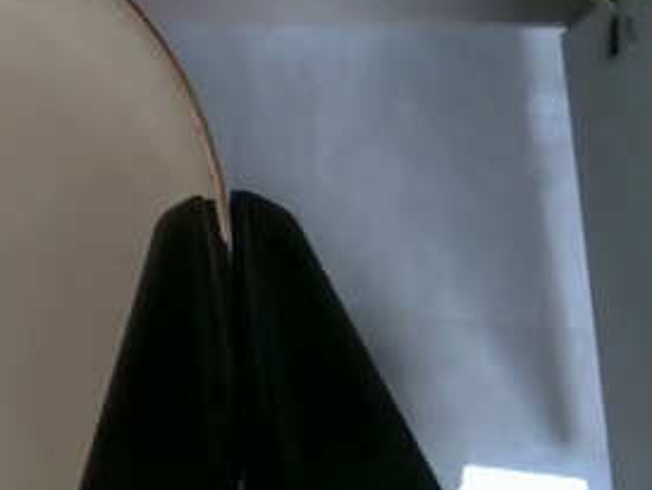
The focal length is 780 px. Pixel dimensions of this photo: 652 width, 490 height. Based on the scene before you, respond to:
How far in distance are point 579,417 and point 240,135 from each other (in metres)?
0.415

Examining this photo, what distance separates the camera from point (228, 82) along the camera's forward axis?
30.79 inches

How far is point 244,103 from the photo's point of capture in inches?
30.82

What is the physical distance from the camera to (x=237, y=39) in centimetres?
77.7

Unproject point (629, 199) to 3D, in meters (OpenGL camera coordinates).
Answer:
(0.187, 0.029, -0.543)

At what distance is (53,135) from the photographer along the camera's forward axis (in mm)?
161

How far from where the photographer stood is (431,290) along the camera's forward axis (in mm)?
784

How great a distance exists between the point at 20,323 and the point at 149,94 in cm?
6.0

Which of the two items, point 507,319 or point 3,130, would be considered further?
point 507,319

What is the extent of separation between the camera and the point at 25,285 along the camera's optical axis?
16.6cm

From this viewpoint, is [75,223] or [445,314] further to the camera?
[445,314]

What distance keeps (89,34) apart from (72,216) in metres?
0.039

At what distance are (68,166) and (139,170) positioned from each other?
1.8 centimetres

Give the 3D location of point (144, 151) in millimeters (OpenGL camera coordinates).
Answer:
(-37, 19, -156)

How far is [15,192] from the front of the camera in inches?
6.49

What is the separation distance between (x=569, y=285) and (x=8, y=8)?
0.690 meters

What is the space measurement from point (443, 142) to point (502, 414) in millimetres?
264

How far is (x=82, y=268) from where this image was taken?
0.162m

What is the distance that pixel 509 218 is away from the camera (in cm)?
78.1

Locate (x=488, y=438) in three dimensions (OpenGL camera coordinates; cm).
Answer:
(14.8, -18.3, -78.5)

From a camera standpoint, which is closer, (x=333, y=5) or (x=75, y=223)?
(x=75, y=223)
